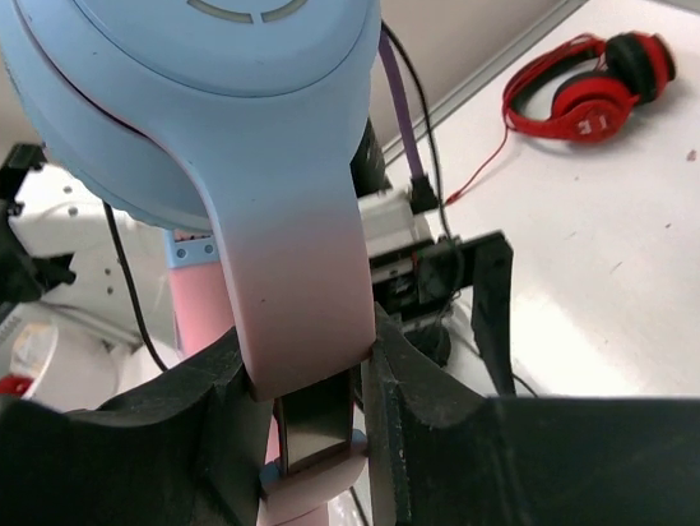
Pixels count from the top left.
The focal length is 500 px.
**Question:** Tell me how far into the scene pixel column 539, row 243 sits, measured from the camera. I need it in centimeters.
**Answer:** 60.1

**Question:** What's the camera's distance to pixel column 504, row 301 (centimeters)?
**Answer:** 33.4

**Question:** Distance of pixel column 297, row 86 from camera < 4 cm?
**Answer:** no

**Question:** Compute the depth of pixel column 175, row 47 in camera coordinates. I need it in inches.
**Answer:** 3.2

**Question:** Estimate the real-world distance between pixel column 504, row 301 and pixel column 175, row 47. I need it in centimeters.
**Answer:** 29.2

